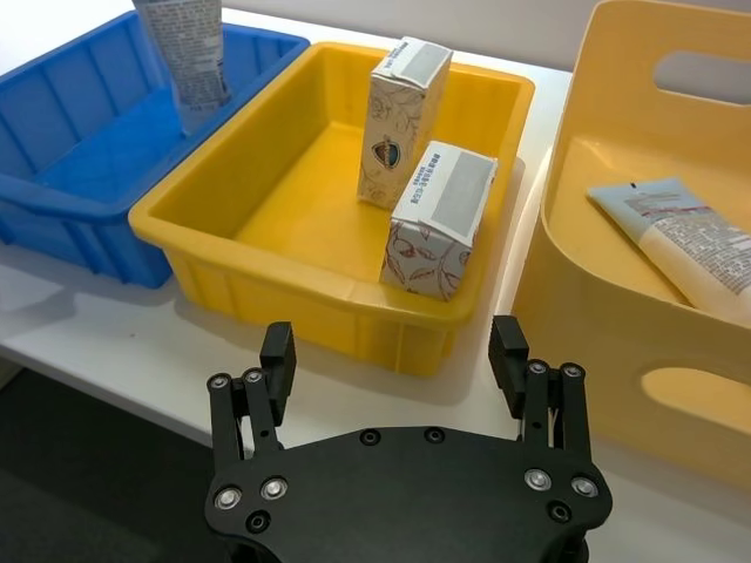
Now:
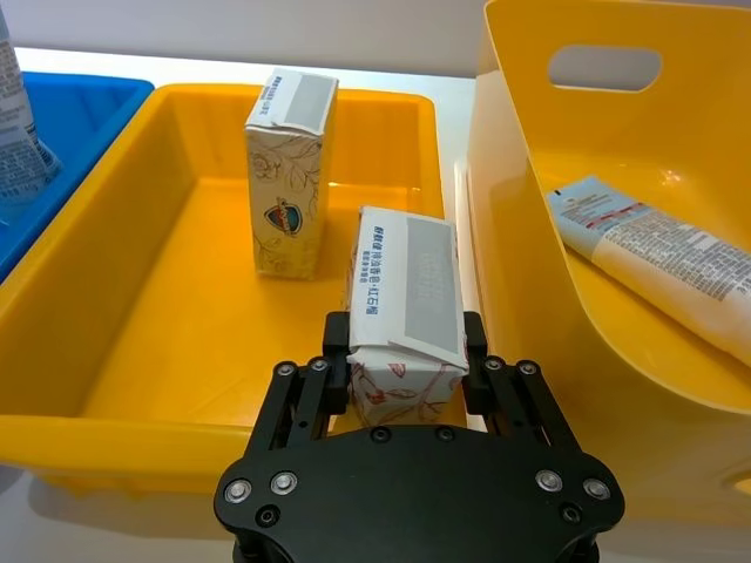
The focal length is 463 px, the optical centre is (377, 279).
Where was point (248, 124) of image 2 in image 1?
[373, 73]
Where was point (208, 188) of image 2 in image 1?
[336, 129]
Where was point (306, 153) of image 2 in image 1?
[412, 101]
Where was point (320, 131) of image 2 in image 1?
[426, 86]
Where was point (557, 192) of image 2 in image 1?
[633, 185]
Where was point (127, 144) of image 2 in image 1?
[285, 81]
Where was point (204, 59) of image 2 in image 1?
[354, 29]
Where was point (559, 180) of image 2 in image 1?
[640, 176]
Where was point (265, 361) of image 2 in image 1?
[349, 258]
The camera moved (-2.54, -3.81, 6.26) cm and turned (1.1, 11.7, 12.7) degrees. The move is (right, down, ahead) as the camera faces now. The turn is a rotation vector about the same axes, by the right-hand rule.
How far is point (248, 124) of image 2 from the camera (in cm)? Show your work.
Match in image 1: (373, 73)
Lens distortion: small
Without the rotation = (373, 73) rotated by (-1.1, -11.7, -12.7) degrees = (232, 94)
Disparity in y = 94 − 124 = -30 px
Pixels from centre = 94 − 279 = -185 px
Depth = (focal length × move down − pixels from centre × move ahead) ÷ disparity = (463 × (-3.81) − (-185) × 6.26) ÷ (-30) = (-1764.03 − (-1158.1)) ÷ (-30) = -605.93 ÷ (-30) = 20.2 cm
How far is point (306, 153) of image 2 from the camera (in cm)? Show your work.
Match in image 1: (412, 101)
Lens distortion: small
Without the rotation = (412, 101) rotated by (-1.1, -11.7, -12.7) degrees = (278, 116)
Disparity in y = 116 − 153 = -37 px
Pixels from centre = 116 − 279 = -163 px
Depth = (focal length × move down − pixels from centre × move ahead) ÷ disparity = (463 × (-3.81) − (-163) × 6.26) ÷ (-37) = (-1764.03 − (-1020.38)) ÷ (-37) = -743.65 ÷ (-37) = 20.1 cm
